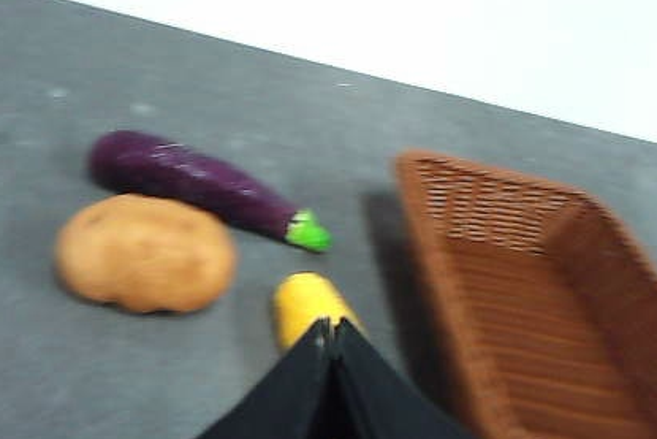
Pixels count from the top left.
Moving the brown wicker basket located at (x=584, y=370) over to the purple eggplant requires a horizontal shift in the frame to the left.
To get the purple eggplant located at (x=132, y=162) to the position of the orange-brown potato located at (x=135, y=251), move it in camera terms 3 cm to the right, 5 cm down and 10 cm back.
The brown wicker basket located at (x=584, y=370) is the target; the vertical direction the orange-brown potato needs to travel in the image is down.
